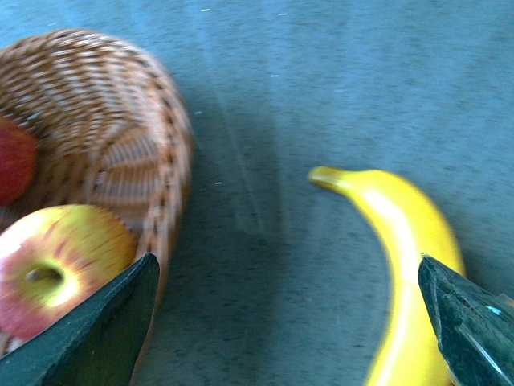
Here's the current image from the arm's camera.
What's the fingertip-to-target distance if the target is the wicker basket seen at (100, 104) (metres)? 0.25 m.
tcp to the banana along the approach axis, how far
Report lengths in metres. 0.08 m.
If the gripper were to line up with the banana, would it shift left or right? Right.
what sideways move puts the gripper in line with the red apple seen at (18, 150) (metres)? Left by 0.18 m.
What's the forward offset of the red apple seen at (18, 150) from the fingertips along the tool axis (metres)? 0.14 m.
